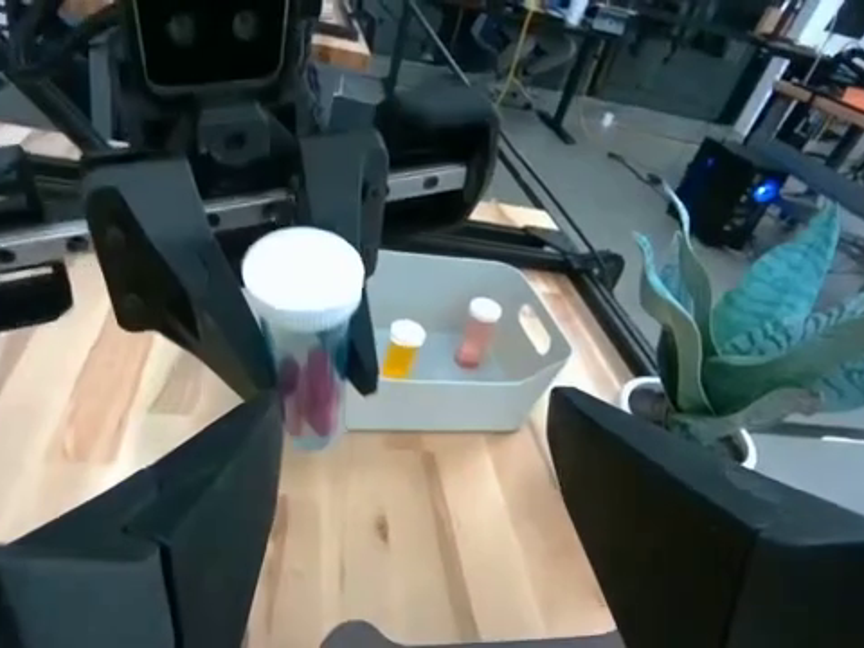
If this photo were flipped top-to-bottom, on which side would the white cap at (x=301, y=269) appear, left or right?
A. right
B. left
B

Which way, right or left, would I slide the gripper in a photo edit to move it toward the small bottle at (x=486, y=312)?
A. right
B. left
A

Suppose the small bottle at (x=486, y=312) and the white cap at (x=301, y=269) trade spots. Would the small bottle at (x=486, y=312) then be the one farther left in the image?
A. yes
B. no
A

